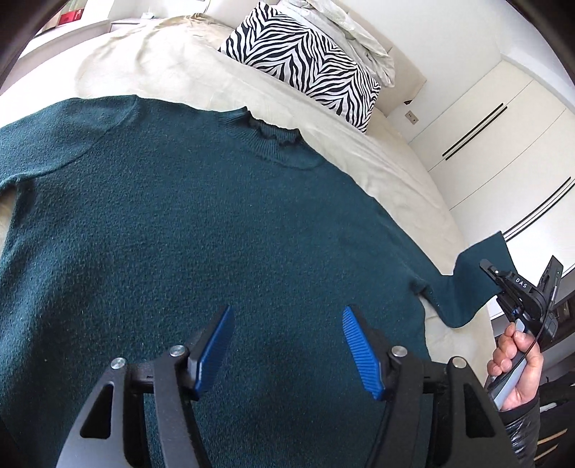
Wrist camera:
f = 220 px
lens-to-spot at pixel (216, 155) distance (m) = 0.20
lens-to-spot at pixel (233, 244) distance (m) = 0.16
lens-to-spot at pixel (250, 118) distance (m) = 0.25
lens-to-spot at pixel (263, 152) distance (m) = 0.24
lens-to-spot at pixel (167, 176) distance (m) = 0.15
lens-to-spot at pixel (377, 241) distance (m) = 0.29
